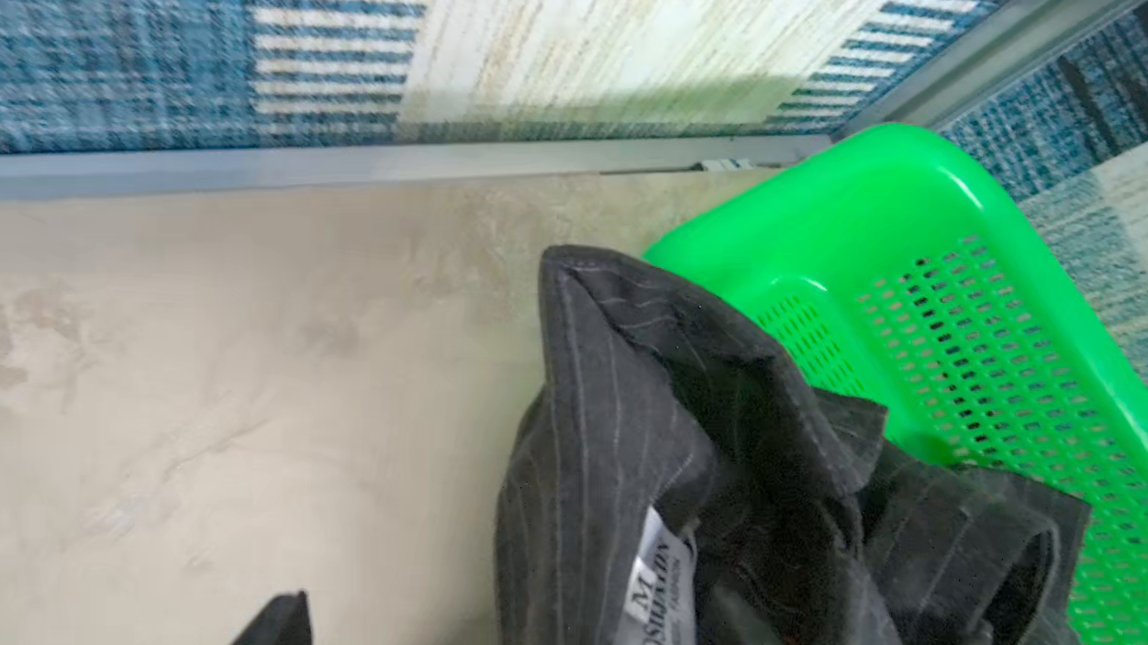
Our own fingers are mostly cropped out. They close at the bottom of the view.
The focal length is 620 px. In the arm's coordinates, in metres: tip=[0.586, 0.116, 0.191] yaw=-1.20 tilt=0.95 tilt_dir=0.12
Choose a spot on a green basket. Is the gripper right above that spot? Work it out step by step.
Green basket: at (880, 254)
Going straight down, the gripper lands at: (359, 616)
Offset right in the image ~ 0.264 m
Offset up in the image ~ 0.165 m
Image right, in the arm's axes = (cos(yaw), sin(yaw)) = (cos(-1.20), sin(-1.20)) = (0.362, -0.932)
Image up, in the arm's axes = (-sin(yaw), cos(yaw)) = (0.932, 0.362)
Move = offset right * image right + offset up * image up = 0.264 * (0.362, -0.932) + 0.165 * (0.932, 0.362) = (0.249, -0.186) m
Goal = tip + move = (0.586, 0.116) + (0.249, -0.186) = (0.835, -0.070) m
Length of the move = sqrt(0.249**2 + (-0.186)**2) = 0.311 m
Lined up (within 0.02 m)? 0.311 >= 0.02, so no
